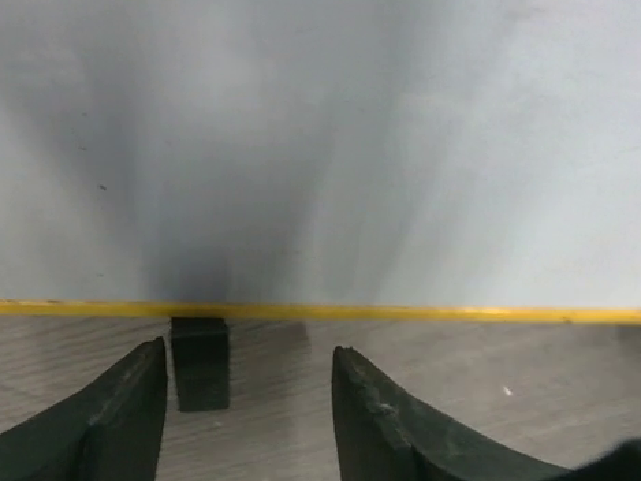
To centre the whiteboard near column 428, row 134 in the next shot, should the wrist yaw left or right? right
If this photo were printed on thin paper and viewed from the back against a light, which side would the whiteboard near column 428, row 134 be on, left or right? left
